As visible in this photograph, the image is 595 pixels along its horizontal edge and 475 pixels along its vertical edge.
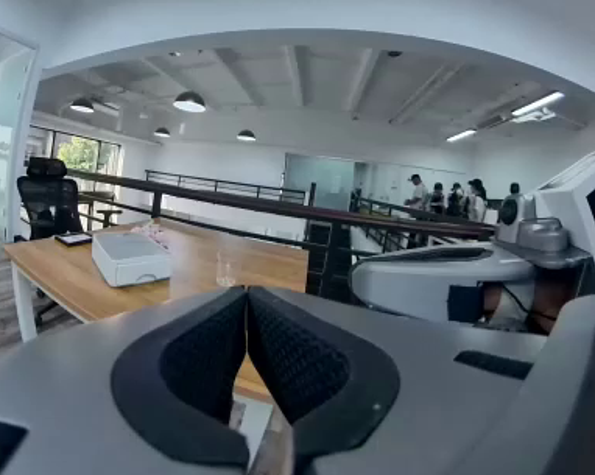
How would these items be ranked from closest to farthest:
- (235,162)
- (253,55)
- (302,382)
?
(302,382), (253,55), (235,162)

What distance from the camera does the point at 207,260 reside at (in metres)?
0.94

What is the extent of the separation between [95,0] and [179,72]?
2763 mm

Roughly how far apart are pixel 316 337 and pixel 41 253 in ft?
3.28

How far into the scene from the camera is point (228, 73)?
155.33 inches

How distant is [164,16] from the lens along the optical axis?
3.811 ft

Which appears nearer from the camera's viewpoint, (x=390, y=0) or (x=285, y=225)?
(x=390, y=0)

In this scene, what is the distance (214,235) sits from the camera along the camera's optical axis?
1.29 meters

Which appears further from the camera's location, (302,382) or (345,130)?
(345,130)

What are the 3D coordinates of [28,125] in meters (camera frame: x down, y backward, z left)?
(-1.107, -1.371, 3.054)

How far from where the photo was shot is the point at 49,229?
110.2 centimetres

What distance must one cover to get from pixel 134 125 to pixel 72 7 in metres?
3.63

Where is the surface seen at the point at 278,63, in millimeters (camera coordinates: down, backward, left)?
(-3312, -3719, 227)

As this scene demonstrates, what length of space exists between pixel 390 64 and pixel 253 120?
132.59 inches

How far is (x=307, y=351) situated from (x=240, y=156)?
5.81 metres

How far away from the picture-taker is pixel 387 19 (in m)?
1.11

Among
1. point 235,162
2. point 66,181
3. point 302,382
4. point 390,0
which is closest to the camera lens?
point 302,382

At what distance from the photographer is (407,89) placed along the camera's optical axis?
13.876 feet

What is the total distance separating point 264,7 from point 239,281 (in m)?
1.76

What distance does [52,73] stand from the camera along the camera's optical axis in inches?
54.45

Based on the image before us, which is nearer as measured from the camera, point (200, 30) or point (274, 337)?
point (274, 337)

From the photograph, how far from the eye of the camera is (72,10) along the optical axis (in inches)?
44.03

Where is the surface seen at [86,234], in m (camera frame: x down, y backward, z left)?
(0.041, -0.788, 0.910)
